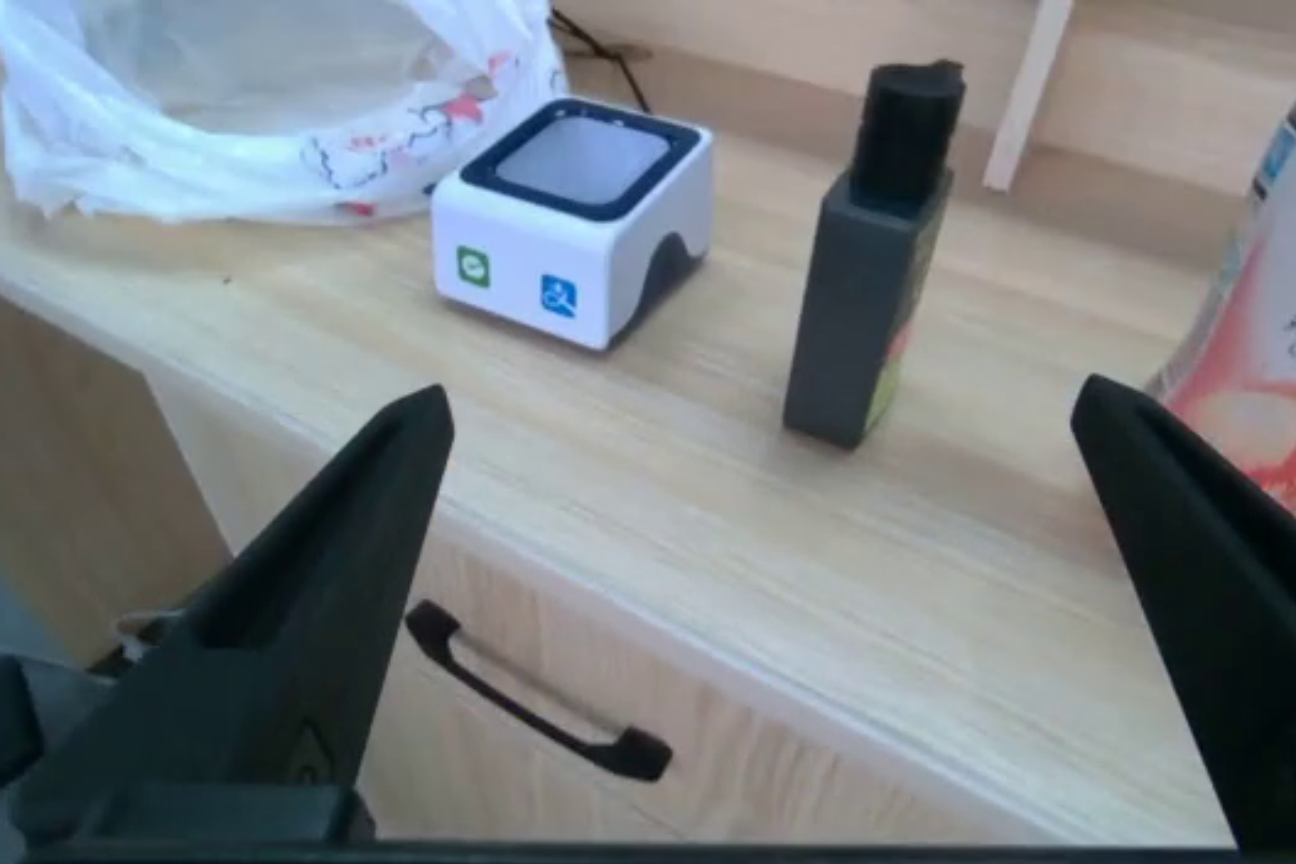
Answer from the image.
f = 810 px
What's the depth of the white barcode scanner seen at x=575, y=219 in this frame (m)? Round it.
0.34 m.

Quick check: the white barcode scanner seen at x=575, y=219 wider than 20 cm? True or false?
False.

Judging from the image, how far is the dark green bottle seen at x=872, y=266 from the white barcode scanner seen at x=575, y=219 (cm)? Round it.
13 cm.

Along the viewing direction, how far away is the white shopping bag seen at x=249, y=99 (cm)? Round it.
55 cm.

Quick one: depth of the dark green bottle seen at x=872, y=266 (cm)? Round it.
27 cm.

